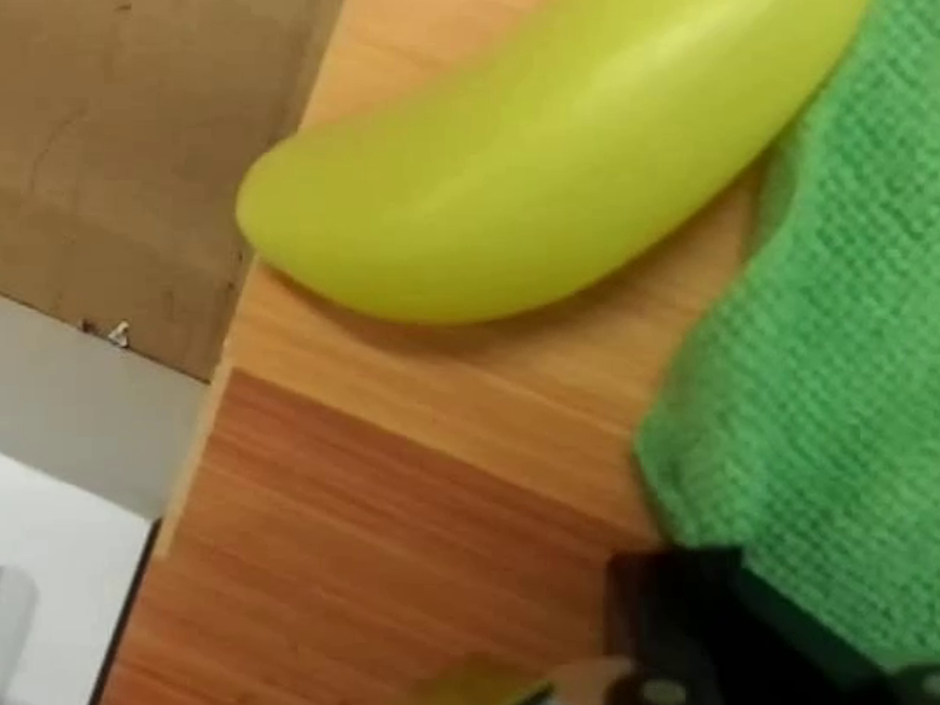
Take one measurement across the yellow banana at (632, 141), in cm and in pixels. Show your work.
Actual span ≈ 3.0 cm
Edges: (537, 7), (688, 220)
Span in pixels = √((688 - 537)² + (220 - 7)²) = 261 px
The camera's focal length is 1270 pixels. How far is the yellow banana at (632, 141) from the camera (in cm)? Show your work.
Distance = focal length · actual span / span in pixels = 1270 · 3.0 / 261 = 14.6 cm
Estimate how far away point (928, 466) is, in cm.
16.3
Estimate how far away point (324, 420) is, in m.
0.178
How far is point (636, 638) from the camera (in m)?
0.145
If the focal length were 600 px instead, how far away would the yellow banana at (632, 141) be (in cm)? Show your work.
Distance = focal length · actual span / span in pixels = 600 · 3.0 / 261 = 6.9 cm
